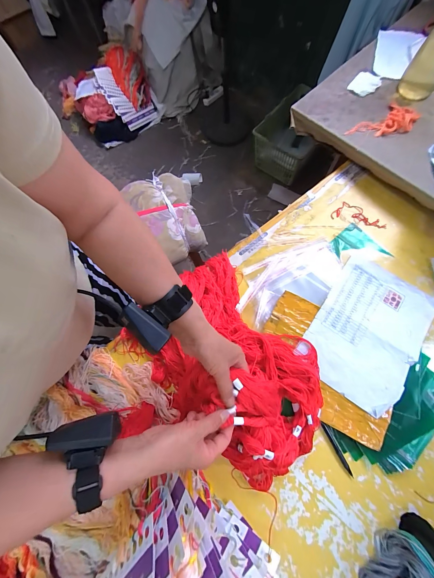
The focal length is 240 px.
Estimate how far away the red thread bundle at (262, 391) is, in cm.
43.2
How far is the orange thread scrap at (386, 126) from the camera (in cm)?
58.4
